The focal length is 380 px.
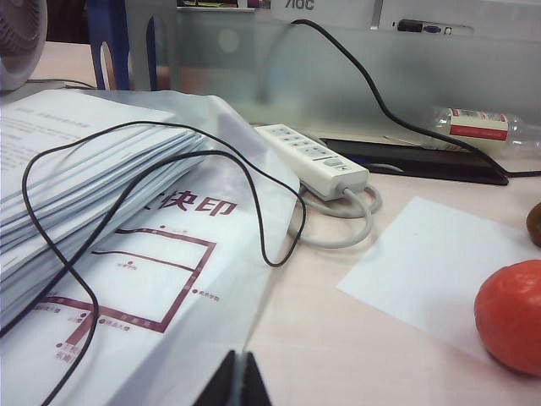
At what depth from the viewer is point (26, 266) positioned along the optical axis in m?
0.26

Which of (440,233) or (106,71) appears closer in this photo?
(440,233)

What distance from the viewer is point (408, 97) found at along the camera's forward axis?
634 millimetres

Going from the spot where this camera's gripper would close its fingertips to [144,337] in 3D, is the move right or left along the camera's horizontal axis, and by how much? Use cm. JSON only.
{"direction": "left", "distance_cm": 7.6}

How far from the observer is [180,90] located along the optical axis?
0.66m

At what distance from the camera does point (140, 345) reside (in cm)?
24.2

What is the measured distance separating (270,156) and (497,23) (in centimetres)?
53.0

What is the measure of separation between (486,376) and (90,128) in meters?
0.41

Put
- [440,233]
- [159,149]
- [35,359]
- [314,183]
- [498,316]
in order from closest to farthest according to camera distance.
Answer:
[35,359] → [498,316] → [159,149] → [440,233] → [314,183]

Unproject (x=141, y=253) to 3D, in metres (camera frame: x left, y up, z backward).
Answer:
(0.111, -0.040, -0.315)

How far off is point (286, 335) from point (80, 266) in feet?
0.54

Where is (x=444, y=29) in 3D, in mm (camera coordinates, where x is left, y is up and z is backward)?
(-301, 317, -700)

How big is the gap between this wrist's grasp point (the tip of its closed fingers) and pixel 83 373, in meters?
0.18

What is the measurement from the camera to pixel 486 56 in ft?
1.93

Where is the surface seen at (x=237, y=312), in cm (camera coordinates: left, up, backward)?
(3.1, -8.2, -28.9)

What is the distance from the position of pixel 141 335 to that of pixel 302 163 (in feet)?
0.92

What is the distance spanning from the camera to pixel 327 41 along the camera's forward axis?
1.984 feet

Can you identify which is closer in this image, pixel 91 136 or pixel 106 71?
pixel 91 136

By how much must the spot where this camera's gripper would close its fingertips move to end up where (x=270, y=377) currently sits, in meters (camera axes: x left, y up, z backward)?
(-0.005, -0.077, -0.161)

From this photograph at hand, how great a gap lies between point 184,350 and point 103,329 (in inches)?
2.11

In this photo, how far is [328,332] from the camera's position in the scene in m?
0.29

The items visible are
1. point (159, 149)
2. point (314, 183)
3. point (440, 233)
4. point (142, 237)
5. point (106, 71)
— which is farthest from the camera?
point (106, 71)

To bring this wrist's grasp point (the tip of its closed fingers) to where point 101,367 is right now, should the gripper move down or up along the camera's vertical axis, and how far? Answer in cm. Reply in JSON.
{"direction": "down", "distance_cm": 5.8}

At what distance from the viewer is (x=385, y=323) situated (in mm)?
302

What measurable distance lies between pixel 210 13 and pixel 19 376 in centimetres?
55.3

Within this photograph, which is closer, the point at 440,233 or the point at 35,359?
the point at 35,359

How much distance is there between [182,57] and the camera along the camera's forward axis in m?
0.64
